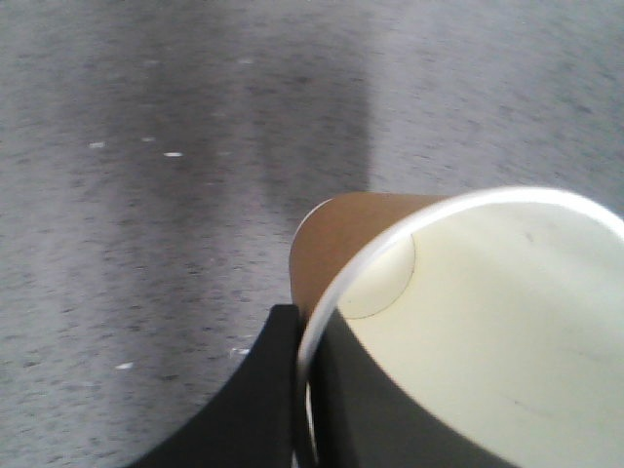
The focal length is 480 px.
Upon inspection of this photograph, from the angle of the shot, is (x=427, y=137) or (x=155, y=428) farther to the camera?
(x=427, y=137)

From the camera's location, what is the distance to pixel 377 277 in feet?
0.671

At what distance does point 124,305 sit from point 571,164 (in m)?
0.282

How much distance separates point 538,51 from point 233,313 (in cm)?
25.2

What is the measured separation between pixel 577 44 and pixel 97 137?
305mm

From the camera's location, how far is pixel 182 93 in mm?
277

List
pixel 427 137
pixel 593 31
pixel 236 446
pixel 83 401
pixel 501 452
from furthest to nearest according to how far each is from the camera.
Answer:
pixel 593 31 > pixel 427 137 > pixel 83 401 > pixel 501 452 > pixel 236 446

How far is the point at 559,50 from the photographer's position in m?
0.314

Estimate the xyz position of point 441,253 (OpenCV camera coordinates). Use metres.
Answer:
(0.054, 0.016, 0.184)

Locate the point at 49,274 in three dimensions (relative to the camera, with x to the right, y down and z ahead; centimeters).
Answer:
(-13.4, 3.3, 25.7)

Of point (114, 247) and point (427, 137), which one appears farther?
point (427, 137)

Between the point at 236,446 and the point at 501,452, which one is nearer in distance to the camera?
the point at 236,446

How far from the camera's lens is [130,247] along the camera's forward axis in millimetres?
264

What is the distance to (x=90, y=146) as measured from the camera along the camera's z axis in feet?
0.876

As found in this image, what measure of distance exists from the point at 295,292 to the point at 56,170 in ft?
0.613

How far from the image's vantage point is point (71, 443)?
25.0 cm

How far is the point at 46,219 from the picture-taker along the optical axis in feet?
0.853

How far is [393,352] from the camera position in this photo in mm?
175

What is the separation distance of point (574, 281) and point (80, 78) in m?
0.259

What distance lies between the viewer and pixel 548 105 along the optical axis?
308 millimetres

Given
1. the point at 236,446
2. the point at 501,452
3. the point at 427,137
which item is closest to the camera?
the point at 236,446

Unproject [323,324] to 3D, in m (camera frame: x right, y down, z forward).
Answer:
(0.005, 0.024, 0.101)

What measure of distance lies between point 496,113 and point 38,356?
0.297 meters
